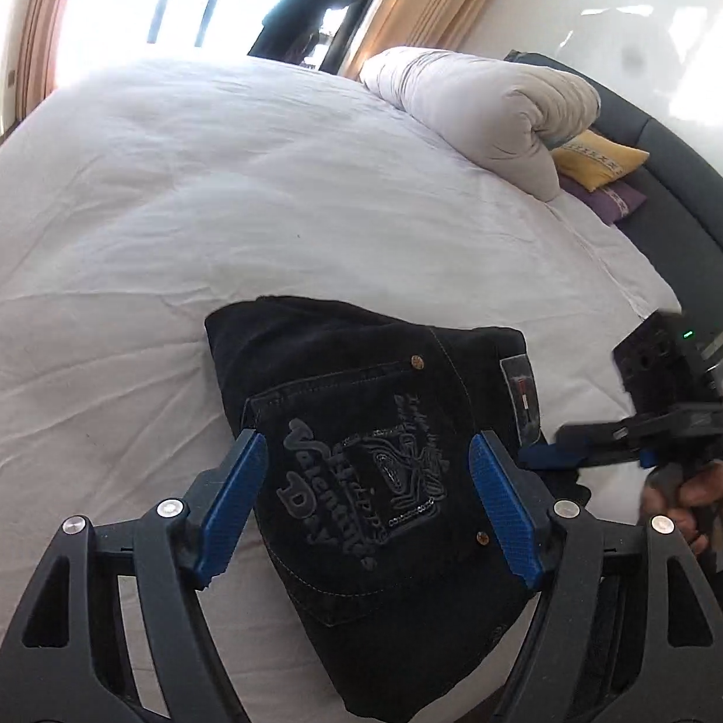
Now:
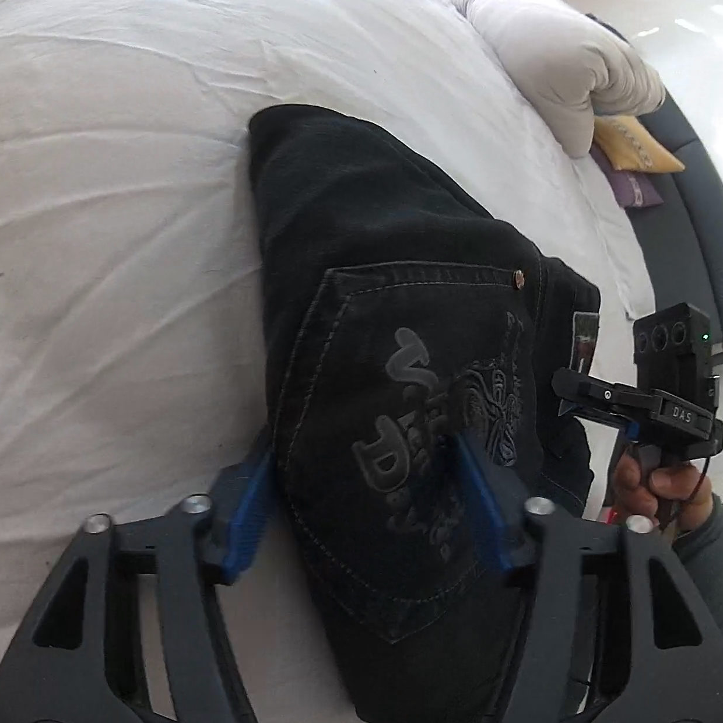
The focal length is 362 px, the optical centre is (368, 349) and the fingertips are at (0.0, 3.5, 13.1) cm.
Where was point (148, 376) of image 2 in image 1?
[171, 479]
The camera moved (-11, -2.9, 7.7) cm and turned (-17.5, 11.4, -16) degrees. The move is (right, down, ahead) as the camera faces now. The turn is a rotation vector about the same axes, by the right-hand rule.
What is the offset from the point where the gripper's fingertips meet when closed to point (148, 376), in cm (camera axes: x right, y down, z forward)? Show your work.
Match in image 1: (171, 479)
Lens distortion: too large to triangulate
Depth by eye: about 12.2 cm
Right of the camera: about -8.5 cm
Down from the camera: about 1.1 cm
From the fingertips = (right, down, depth) - fingertips = (-8.5, 1.1, 12.2) - (0.0, 3.5, 13.1) = (-8.5, -2.4, -0.9) cm
Between the fingers? no
